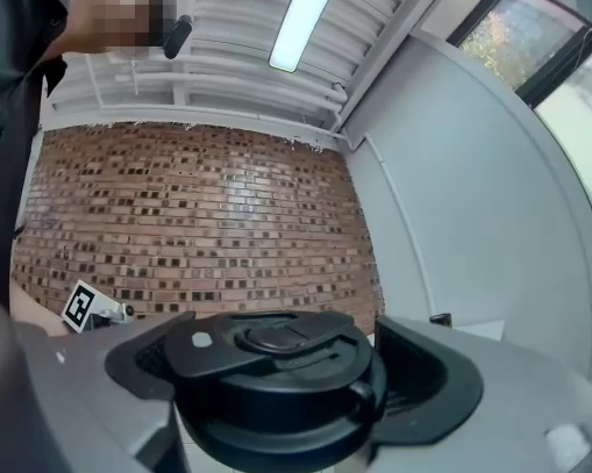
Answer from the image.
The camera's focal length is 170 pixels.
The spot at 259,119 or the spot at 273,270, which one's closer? The spot at 273,270
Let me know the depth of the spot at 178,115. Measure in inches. 44.1in
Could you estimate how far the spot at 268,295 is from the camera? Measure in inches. 38.0in
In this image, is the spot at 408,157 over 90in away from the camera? No
